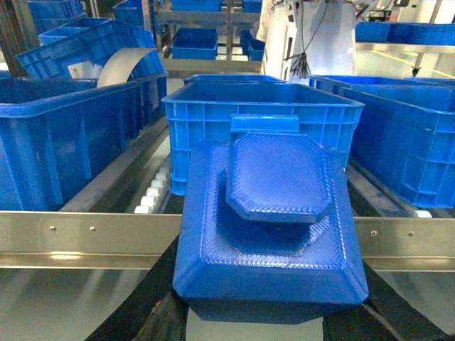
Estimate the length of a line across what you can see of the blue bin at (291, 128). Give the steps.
Physical size ~ 29.3 cm
Edges: (171, 140), (358, 122)
Size in the image = sqrt((358 - 171)**2 + (140 - 122)**2) = 188 px
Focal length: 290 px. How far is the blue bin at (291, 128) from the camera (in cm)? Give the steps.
Depth = focal length * physical size / size in the image = 290 * 29.3 / 188 = 45.2 cm
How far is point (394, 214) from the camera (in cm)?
45.2
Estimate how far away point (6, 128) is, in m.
0.355
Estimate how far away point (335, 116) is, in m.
0.440
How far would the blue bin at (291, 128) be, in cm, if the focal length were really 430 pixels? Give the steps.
Depth = focal length * physical size / size in the image = 430 * 29.3 / 188 = 67.0 cm
